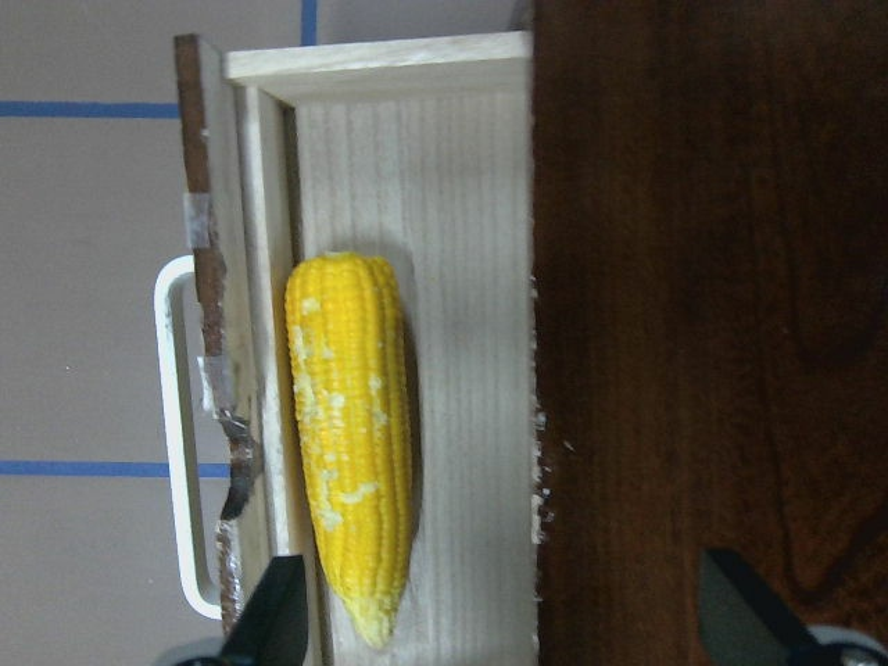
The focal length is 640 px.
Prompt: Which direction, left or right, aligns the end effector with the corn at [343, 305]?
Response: Should be left.

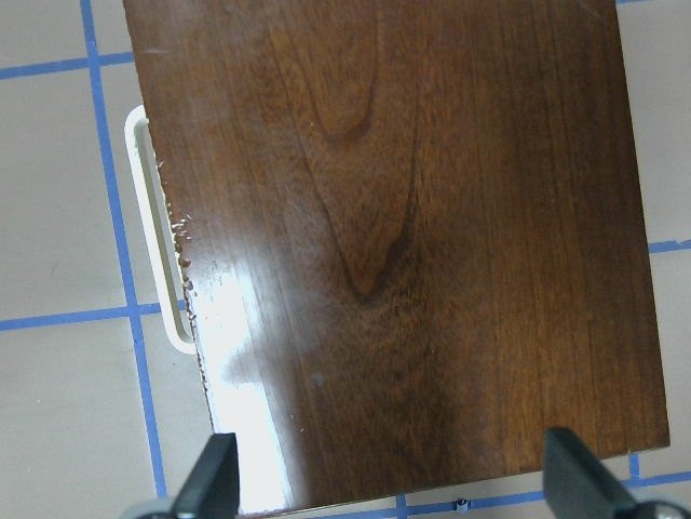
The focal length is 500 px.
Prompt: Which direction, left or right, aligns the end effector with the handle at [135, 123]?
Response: Should be left.

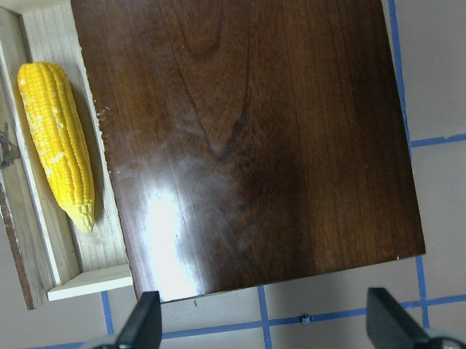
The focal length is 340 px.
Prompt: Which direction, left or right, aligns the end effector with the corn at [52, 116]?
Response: Should be left.

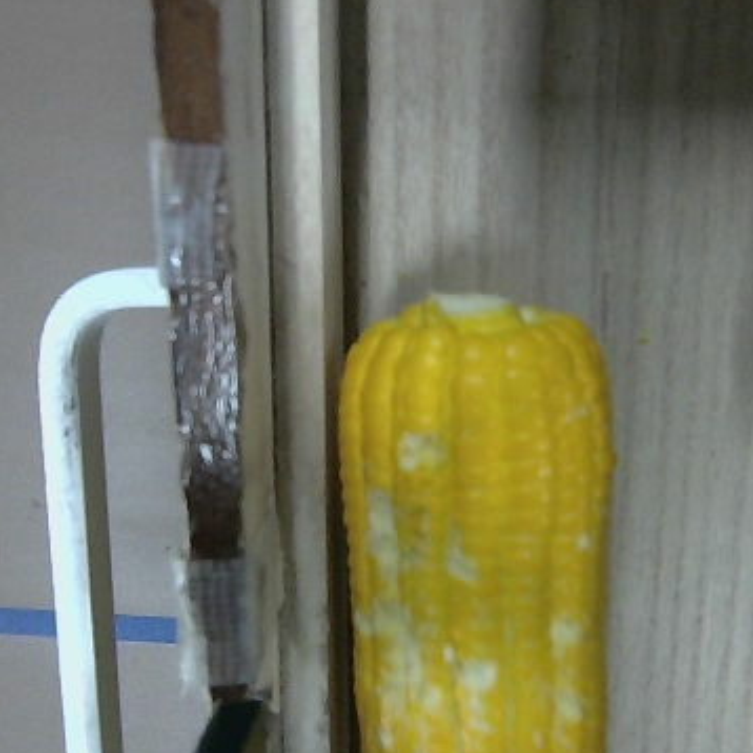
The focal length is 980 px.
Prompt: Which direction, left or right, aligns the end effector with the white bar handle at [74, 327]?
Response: Should be left.

